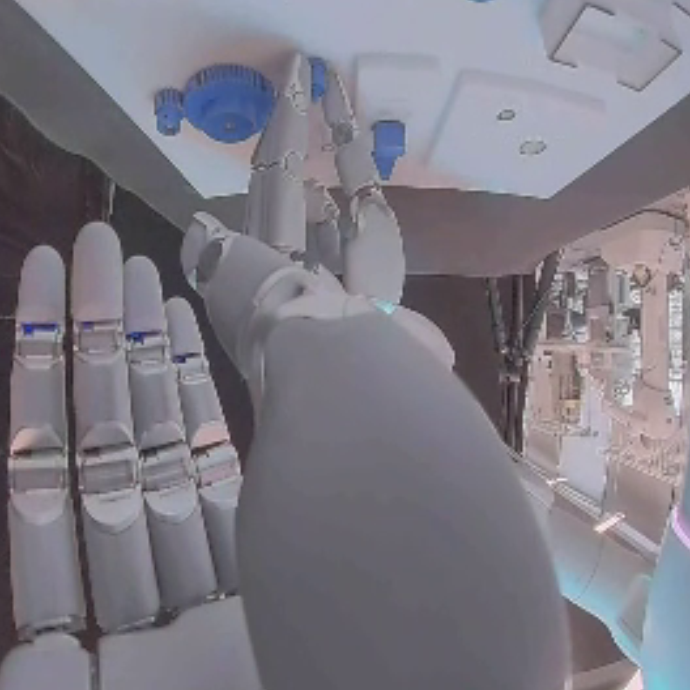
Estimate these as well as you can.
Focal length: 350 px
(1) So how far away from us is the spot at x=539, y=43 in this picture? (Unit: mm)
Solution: It's roughly 161 mm from the lens.
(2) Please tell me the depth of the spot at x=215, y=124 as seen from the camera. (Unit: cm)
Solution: Somewhere near 20.4 cm.
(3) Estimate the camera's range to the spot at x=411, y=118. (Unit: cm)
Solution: I'd say 24.0 cm.
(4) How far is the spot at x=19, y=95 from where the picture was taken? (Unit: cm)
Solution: I'd say 14.7 cm.
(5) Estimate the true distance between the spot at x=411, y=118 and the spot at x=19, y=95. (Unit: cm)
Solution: Roughly 27.3 cm.
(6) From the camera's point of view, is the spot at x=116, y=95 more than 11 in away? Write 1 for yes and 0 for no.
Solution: 0
